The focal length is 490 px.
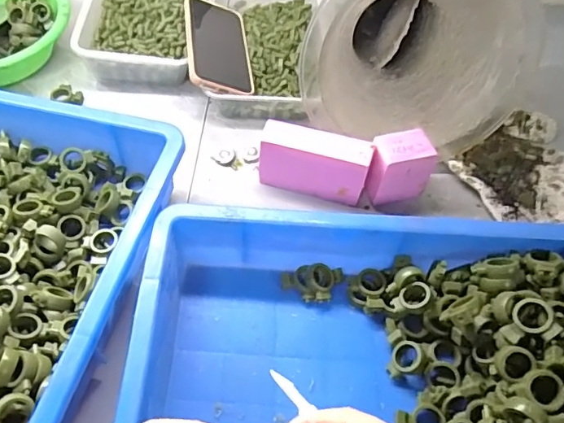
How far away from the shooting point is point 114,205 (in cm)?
47.2

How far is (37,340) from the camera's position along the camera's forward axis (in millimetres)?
370

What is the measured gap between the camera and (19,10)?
0.598m

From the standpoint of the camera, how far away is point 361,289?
1.467 ft

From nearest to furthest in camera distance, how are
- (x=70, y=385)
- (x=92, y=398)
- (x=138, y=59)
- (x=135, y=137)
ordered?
(x=70, y=385) < (x=92, y=398) < (x=135, y=137) < (x=138, y=59)

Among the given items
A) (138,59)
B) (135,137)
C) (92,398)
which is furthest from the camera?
(138,59)

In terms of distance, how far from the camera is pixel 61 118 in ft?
1.544

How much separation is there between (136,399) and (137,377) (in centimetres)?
1.5

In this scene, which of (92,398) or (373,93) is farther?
(373,93)

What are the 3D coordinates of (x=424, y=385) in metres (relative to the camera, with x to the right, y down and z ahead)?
(0.115, 0.144, 0.418)

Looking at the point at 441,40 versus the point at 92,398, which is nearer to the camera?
the point at 92,398

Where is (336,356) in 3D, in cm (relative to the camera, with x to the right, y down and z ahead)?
(4.6, 12.6, 43.4)

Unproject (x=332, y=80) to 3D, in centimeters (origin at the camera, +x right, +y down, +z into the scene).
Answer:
(5.2, -14.0, 53.5)

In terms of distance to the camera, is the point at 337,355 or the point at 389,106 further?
the point at 389,106

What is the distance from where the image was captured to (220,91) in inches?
21.72

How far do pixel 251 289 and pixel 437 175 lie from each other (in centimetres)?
25.2

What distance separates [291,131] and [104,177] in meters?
0.203

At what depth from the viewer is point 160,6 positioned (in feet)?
2.077

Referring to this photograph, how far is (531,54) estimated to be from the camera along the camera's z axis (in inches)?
19.34

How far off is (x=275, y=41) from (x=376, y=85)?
140 millimetres

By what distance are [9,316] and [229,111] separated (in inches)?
13.28

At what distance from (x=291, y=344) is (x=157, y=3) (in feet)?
1.546

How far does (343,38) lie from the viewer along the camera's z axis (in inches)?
21.30
